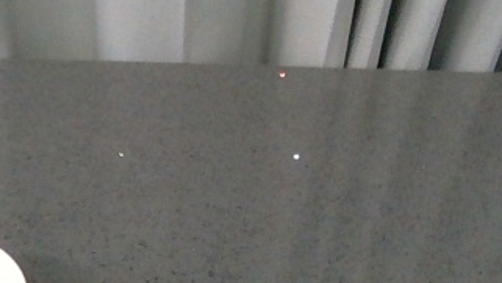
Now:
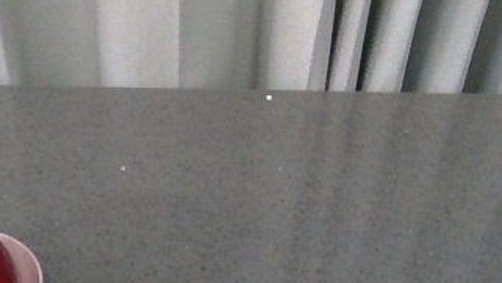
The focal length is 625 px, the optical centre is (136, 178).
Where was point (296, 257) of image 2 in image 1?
[316, 261]
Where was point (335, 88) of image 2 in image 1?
[355, 64]
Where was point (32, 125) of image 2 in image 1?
[21, 104]
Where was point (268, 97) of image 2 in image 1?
[281, 75]
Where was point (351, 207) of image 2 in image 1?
[376, 202]
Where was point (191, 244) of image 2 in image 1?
[197, 245]
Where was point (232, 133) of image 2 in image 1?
[242, 115]
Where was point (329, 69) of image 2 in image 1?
[349, 44]
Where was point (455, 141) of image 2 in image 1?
[489, 127]
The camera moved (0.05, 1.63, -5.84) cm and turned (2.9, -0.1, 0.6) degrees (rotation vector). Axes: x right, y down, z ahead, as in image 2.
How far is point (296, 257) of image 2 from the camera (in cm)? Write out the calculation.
Match in image 1: (316, 261)
Lens distortion: small
With the camera's turn undone = (316, 261) rotated by (-2.9, 0.1, -0.6) degrees = (320, 292)
Shift in y = 292 - 257 = 35 px
Pixels from centre = 292 - 178 = 114 px
Depth = (focal length × move down - pixels from centre × move ahead) / shift = (625 × 1.63 - 114 × (-5.84)) / 35 = (1018.75 - (-665.76)) / 35 = 1684.51 / 35 = 48.1 cm
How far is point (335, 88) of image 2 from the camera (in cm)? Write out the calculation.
Match in image 1: (355, 64)
Lens distortion: small
With the camera's turn undone = (355, 64) rotated by (-2.9, 0.1, -0.6) degrees = (353, 94)
Shift in x = 353 - 335 = 18 px
Pixels from centre = 353 - 136 = 217 px
Depth = (focal length × move right - pixels from centre × move ahead) / shift = (625 × 0.05 - 217 × (-5.84)) / 18 = (31.25 - (-1267.28)) / 18 = 1298.53 / 18 = 72.1 cm
